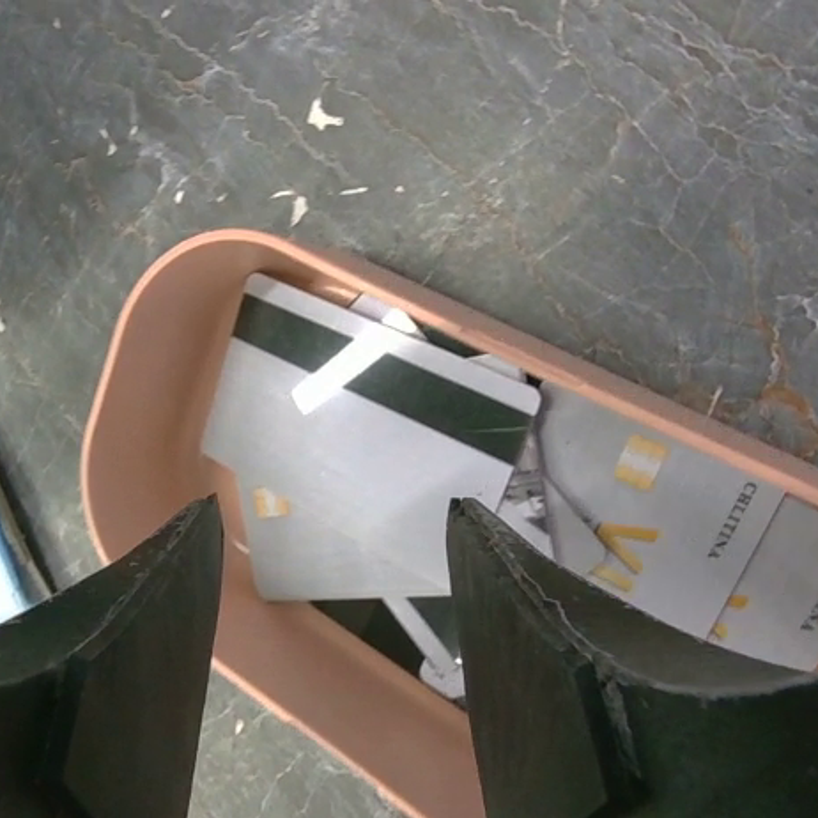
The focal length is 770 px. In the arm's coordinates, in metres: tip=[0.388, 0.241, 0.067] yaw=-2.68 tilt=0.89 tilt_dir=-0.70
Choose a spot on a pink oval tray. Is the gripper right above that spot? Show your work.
Pink oval tray: at (291, 655)
Where the gripper would land: (411, 480)
Offset right in the picture: about -0.029 m
Offset up in the picture: about -0.046 m
Picture right, in the arm's axes = (cos(yaw), sin(yaw)) = (cos(-2.68), sin(-2.68)) = (-0.895, -0.445)
Picture up, in the arm's axes = (-sin(yaw), cos(yaw)) = (0.445, -0.895)
Move = offset right * picture right + offset up * picture up = -0.029 * (-0.895, -0.445) + (-0.046) * (0.445, -0.895) = (0.005, 0.054) m
New position = tip + move = (0.388, 0.241) + (0.005, 0.054) = (0.393, 0.295) m
Length of the move = sqrt(0.005^2 + 0.054^2) = 0.054 m
Lined up (within 0.02 m)? 0.054 >= 0.02, so no
